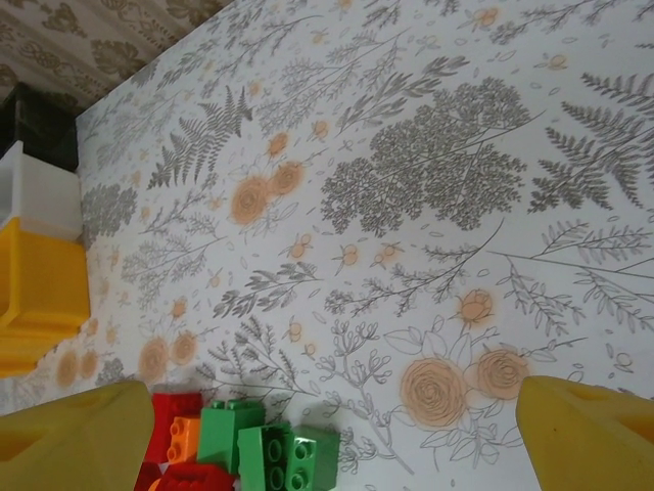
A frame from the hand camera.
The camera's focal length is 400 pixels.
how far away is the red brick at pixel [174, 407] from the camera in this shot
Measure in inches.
11.8
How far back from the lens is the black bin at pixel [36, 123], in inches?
20.9
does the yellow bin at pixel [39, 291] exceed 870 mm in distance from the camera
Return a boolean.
False
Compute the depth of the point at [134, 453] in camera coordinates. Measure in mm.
86
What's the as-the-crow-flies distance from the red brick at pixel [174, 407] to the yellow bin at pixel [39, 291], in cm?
22.2
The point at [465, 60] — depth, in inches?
11.1
